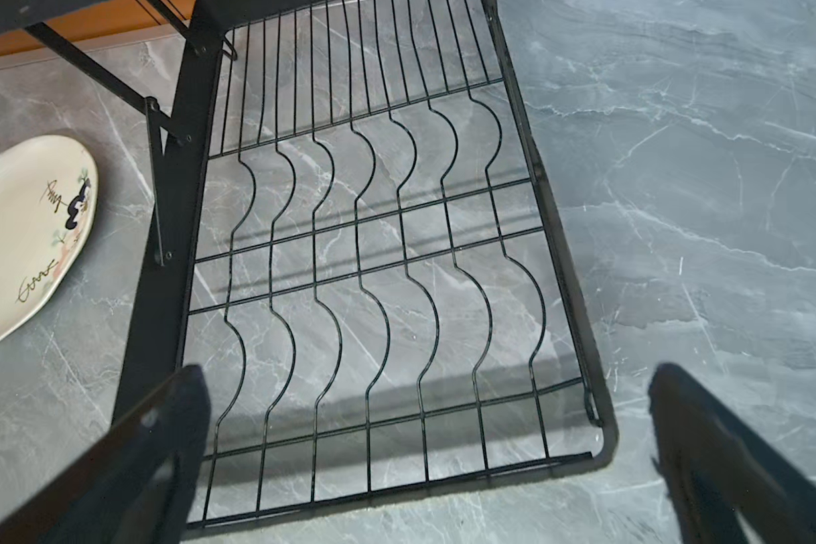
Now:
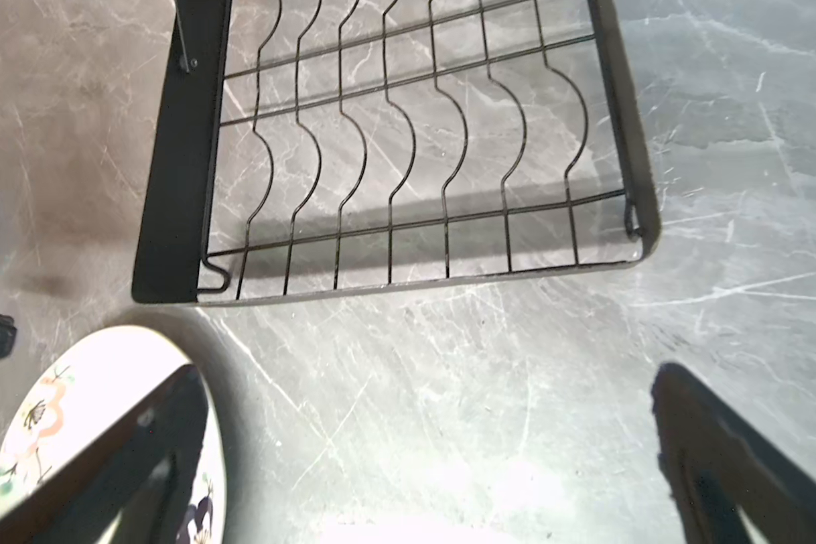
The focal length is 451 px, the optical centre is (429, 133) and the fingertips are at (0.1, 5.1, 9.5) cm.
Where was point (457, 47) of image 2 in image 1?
[423, 228]
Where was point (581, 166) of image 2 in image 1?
[543, 350]
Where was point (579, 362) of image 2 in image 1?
out of view
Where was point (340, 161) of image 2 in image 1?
[312, 346]
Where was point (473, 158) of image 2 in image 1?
[443, 341]
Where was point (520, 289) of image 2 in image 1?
[496, 484]
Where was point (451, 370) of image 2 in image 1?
out of view
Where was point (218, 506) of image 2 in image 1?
out of view
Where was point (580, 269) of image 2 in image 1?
[551, 463]
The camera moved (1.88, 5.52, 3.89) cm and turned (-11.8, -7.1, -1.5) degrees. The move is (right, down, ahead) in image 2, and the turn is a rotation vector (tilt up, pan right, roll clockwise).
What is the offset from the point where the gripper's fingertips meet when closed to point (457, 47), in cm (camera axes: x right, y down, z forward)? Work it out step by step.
In image 1: (423, 228)
Lens distortion: small, but non-square pixels can throw off triangulation
Estimated depth ~ 32.6 cm
Right of the camera ~ 2.0 cm
Down from the camera ~ -5.8 cm
From the fingertips = (right, down, depth) - fingertips = (2.0, -5.8, 32.6) - (0.1, 5.1, 9.5) = (1.9, -10.9, 23.1) cm
Is that point where the fingertips would close? no
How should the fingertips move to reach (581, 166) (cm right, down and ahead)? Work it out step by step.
In image 1: (543, 350)
Lens distortion: small, but non-square pixels can throw off triangulation
Estimated depth ~ 27.6 cm
Right of the camera = (x - centre x) * depth / focal length = (581 - 429) * 27.6 / 451 = 9.3 cm
Down from the camera = (y - centre y) * depth / focal length = (166 - 133) * 27.6 / 451 = 2.0 cm
From the fingertips = (right, down, depth) - fingertips = (9.3, 2.0, 27.6) - (0.1, 5.1, 9.5) = (9.2, -3.1, 18.1) cm
Is that point where the fingertips would close? no
